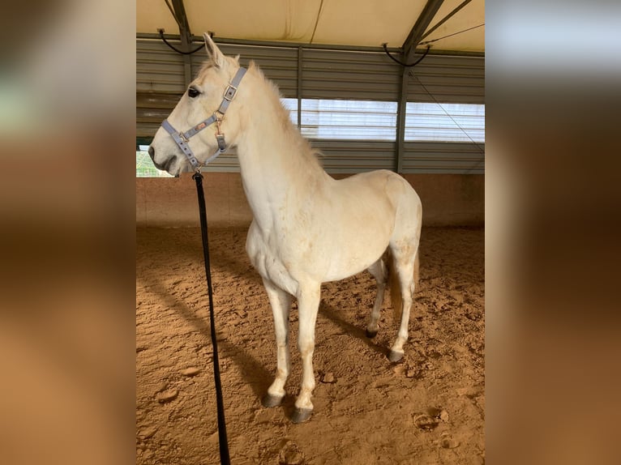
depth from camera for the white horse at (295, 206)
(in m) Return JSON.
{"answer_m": 2.145}
